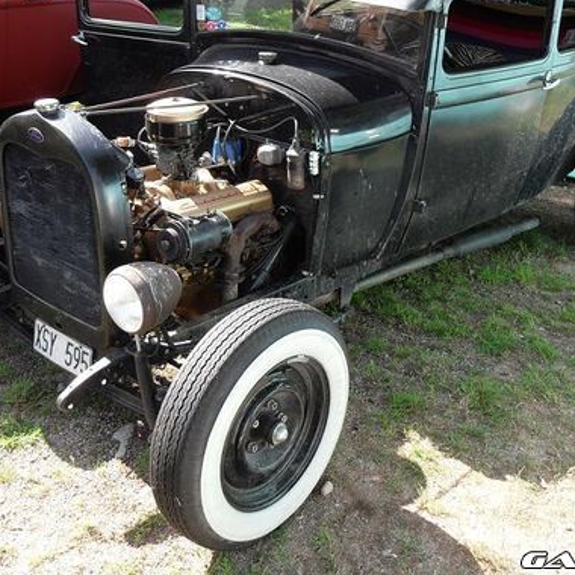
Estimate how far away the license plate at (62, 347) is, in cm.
230.5
